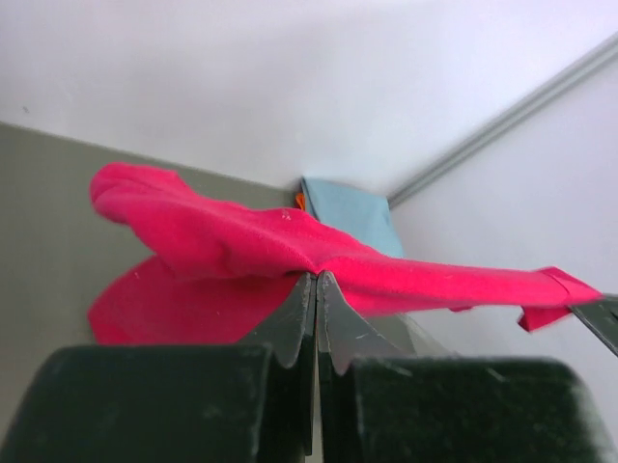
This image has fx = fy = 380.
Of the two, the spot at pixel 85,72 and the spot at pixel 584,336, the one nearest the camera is the spot at pixel 85,72.
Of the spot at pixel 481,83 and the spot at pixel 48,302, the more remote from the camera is the spot at pixel 481,83.
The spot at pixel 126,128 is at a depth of 628 mm.
